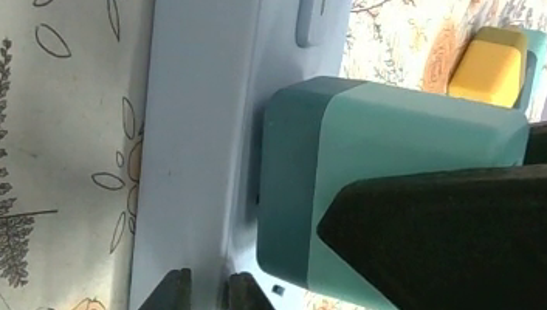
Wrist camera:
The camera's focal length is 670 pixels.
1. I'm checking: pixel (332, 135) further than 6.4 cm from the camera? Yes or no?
Yes.
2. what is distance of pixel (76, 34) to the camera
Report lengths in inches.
Approximately 5.0 in.
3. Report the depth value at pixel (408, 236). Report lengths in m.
Roughly 0.116 m from the viewpoint.
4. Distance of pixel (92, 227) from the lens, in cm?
It's about 14.5 cm away.
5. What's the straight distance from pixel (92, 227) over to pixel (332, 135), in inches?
About 2.3 in, straight-line.
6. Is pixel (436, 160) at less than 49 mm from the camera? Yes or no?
No.
